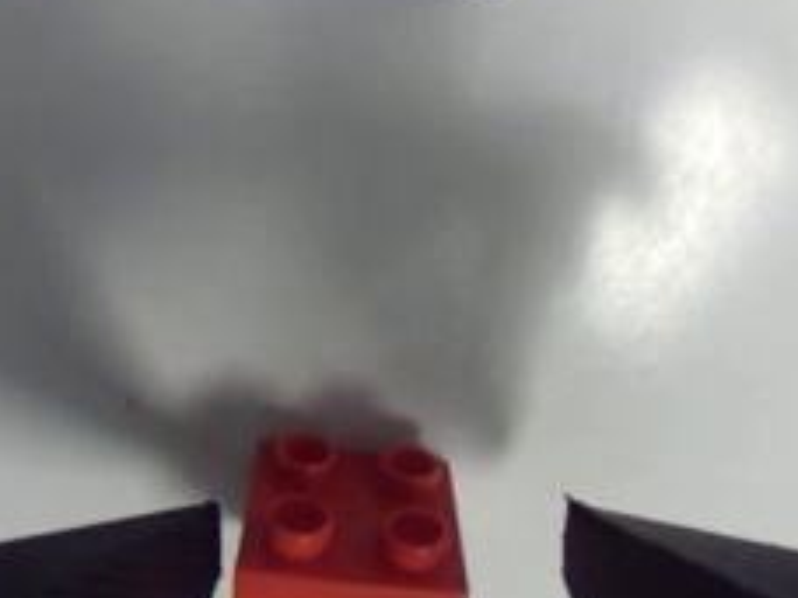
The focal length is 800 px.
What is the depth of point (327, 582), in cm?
9.9
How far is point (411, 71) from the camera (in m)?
0.102
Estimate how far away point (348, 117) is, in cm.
10.5
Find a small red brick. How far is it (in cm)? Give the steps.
Position in the image: (355, 557)
Opposite edges: (239, 547), (462, 567)
Size in the image = √((462 - 239)² + (567 - 547)²) = 224 px
Real size ≈ 3.0 cm
Depth = focal length × real size / size in the image = 800 × 3.0 / 224 = 10.7 cm
